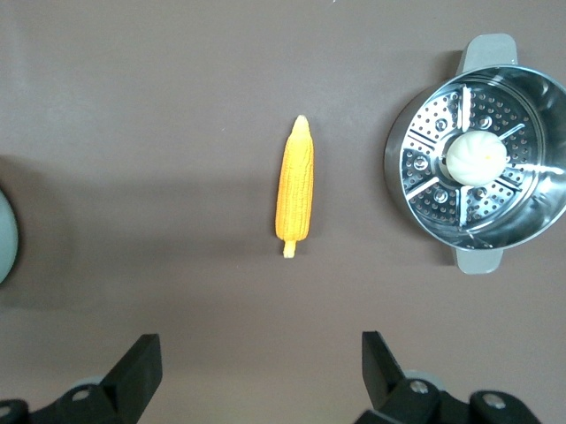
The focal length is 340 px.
**Question:** The corn at (297, 172): how wide?
(A) 2.9 centimeters
(B) 1.0 centimeters
(C) 4.9 centimeters
(D) 1.7 centimeters
**Answer:** C

**Question:** Could you estimate how far the corn at (297, 172) is from the camera?
(A) 47.8 centimeters
(B) 23.1 centimeters
**Answer:** A

**Question:** how big is the corn at (297, 172) lengthwise
(A) 20.7 centimeters
(B) 11.6 centimeters
**Answer:** A

